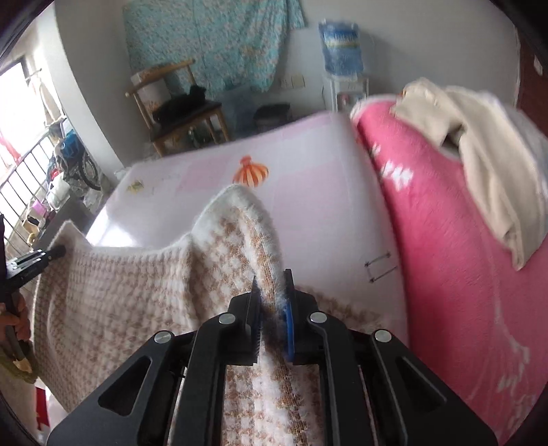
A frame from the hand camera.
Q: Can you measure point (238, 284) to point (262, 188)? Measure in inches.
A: 6.9 inches
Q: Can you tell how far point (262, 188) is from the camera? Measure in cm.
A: 29.1 centimetres
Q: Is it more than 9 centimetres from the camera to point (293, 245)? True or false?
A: True
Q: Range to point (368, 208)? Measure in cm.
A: 20.3 centimetres
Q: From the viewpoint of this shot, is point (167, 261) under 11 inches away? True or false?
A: True
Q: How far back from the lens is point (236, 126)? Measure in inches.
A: 52.0 inches
